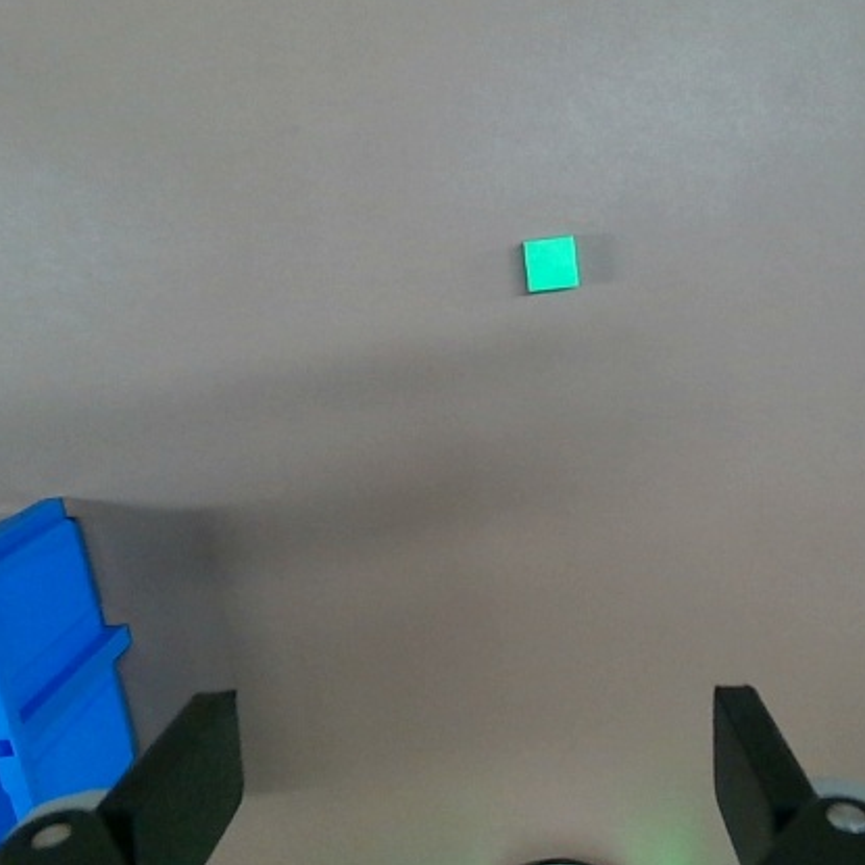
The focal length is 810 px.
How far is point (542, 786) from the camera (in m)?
0.695
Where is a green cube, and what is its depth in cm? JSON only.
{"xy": [551, 259], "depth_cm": 56.7}
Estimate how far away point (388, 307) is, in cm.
59.9
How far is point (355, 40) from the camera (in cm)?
55.4
